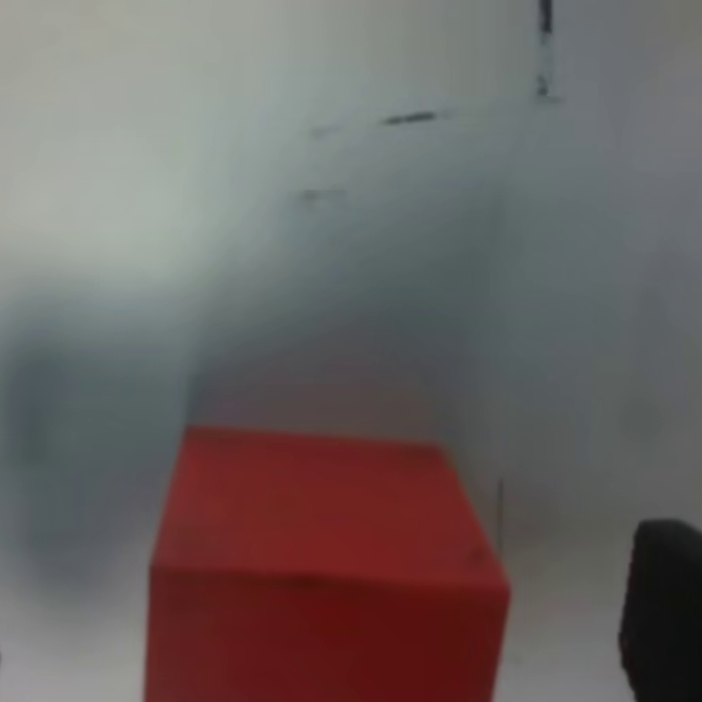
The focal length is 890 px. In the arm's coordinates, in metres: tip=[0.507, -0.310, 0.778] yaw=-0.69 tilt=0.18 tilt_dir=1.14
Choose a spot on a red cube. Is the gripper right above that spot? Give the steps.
Red cube: at (325, 562)
Going straight down, the gripper lands at: (287, 573)
Offset right in the image: about 0.004 m
Offset up in the image: about 0.010 m
Image right, in the arm's axes = (cos(yaw), sin(yaw)) = (cos(-0.69), sin(-0.69)) = (0.771, -0.637)
Image up, in the arm's axes = (-sin(yaw), cos(yaw)) = (0.637, 0.771)
Move = offset right * image right + offset up * image up = 0.004 * (0.771, -0.637) + 0.010 * (0.637, 0.771) = (0.009, 0.005) m
Target = tip + move = (0.507, -0.310) + (0.009, 0.005) = (0.516, -0.305) m
Distance to move = sqrt(0.009^2 + 0.005^2) = 0.010 m
Lined up (within 0.02 m)? 0.010 < 0.02, so yes
